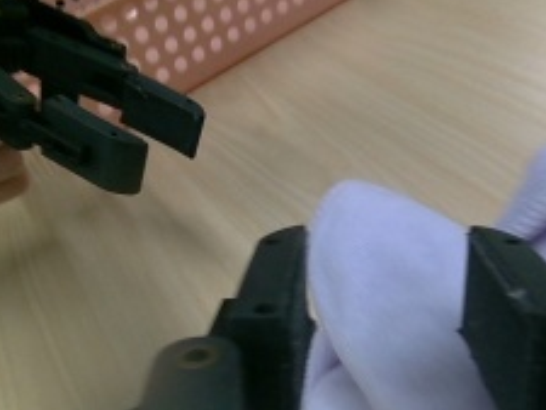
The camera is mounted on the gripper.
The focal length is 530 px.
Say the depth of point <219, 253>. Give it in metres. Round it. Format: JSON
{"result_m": 0.28}

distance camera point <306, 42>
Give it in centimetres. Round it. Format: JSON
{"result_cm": 41}

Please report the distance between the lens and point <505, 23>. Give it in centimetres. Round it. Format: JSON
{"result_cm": 35}

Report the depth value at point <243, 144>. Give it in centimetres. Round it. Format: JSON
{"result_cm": 34}

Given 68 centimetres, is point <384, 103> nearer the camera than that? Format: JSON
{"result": true}

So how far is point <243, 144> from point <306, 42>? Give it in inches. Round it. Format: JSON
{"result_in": 5}

